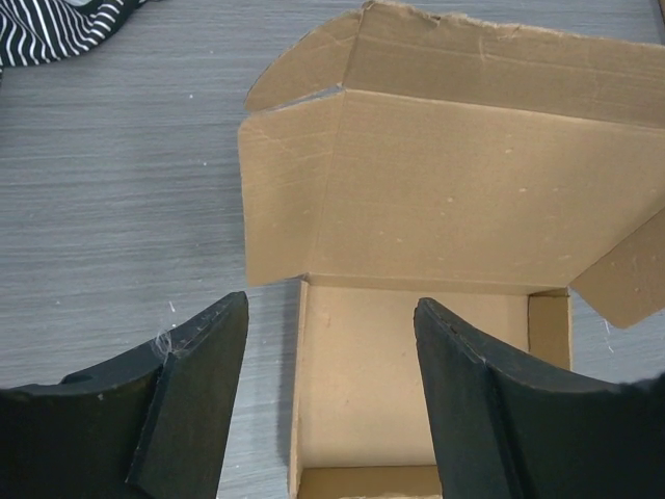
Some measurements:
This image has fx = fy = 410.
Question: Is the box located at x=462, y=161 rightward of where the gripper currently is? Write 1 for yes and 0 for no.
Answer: 1

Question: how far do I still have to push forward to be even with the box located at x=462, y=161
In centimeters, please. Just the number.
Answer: 12.1

